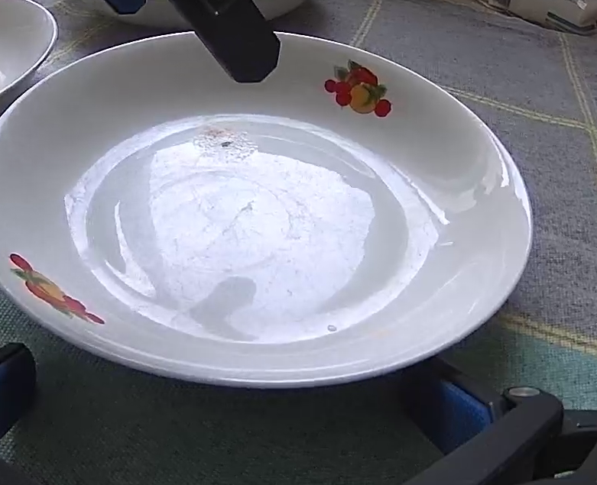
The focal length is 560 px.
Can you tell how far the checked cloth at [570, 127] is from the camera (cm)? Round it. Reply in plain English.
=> About 29 centimeters.
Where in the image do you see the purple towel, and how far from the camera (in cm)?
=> No purple towel in view, so I can't say.
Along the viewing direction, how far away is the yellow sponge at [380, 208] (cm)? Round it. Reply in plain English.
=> I can't tell, because I don't see any yellow sponge.
